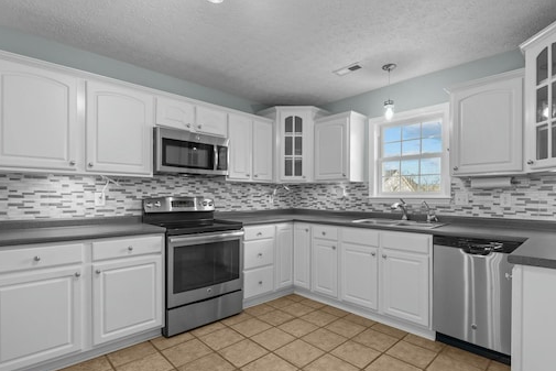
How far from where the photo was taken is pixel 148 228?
2563 mm

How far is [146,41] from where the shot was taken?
2.61 meters

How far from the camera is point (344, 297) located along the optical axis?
3.01m

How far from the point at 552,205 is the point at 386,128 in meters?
1.78

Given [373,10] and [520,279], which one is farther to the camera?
[373,10]

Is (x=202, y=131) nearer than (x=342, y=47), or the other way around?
(x=342, y=47)

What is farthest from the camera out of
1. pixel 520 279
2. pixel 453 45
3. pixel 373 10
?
pixel 453 45

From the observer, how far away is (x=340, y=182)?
369cm

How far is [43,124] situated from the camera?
229cm

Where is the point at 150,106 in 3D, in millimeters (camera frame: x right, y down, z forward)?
(-1134, -702, 2840)

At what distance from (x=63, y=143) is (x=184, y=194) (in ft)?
4.05

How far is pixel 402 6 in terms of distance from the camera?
204 centimetres

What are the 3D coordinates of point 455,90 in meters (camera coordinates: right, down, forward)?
(1.53, -0.81, 2.60)

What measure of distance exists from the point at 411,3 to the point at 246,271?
2.63 meters

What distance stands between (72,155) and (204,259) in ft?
4.27

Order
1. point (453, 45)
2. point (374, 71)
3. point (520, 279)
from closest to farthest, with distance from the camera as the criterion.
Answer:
point (520, 279) < point (453, 45) < point (374, 71)

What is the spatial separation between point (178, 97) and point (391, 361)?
9.42 feet

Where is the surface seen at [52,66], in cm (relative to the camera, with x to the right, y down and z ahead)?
(-162, -85, 234)

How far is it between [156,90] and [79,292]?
5.79ft

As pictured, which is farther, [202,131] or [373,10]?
[202,131]

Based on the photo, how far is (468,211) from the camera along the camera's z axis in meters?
2.80

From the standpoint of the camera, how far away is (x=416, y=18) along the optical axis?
85.3 inches

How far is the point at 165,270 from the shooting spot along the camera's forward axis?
2523mm
